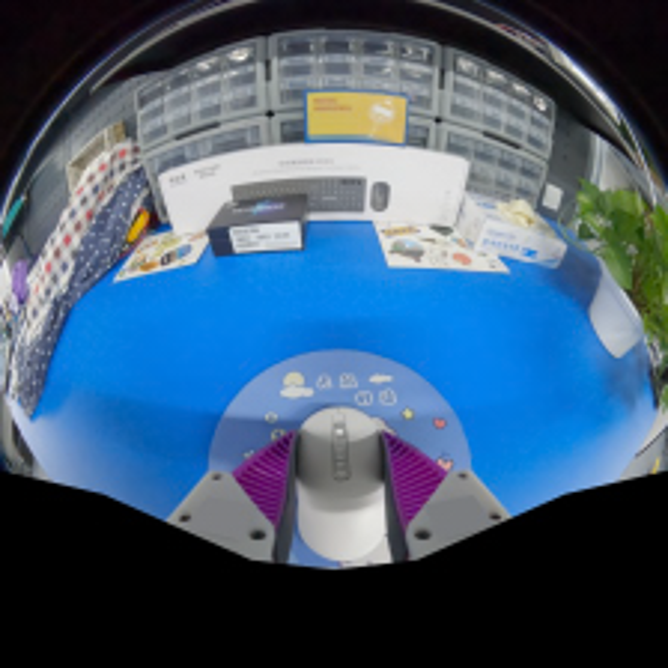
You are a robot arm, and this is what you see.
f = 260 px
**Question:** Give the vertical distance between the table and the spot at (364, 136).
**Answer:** about 152 millimetres

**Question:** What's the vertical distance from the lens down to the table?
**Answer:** about 209 millimetres

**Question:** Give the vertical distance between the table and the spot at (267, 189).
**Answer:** about 68 millimetres

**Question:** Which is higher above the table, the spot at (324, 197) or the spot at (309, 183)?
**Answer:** the spot at (309, 183)

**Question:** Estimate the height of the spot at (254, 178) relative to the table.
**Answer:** about 89 millimetres

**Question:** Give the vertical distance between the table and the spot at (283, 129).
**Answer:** about 163 millimetres

